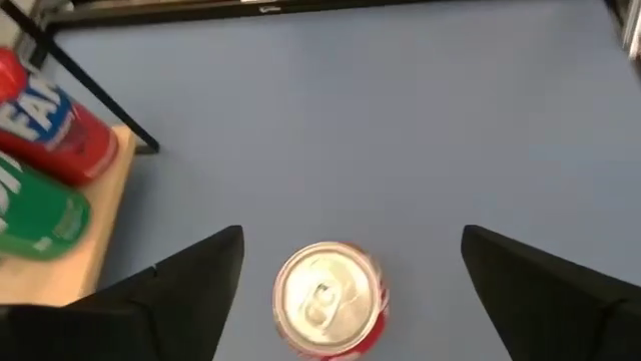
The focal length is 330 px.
### What's the camera's distance to the point at (562, 139) in millimeters?
313 millimeters

### Need depth of the point at (410, 271) from the camera. Give it in millimeters.
277 millimeters

### Which of the point at (199, 103) and the point at (179, 193) is at the front, depth-wise?
the point at (179, 193)

### depth of the point at (155, 261)
Give it in millimeters.
306 millimeters

### How big is the depth gap between the point at (151, 31) and the point at (38, 91) in millimeters?
232 millimeters

### Distance, the point at (562, 139) to the point at (179, 193) in millimeters?
387 millimeters

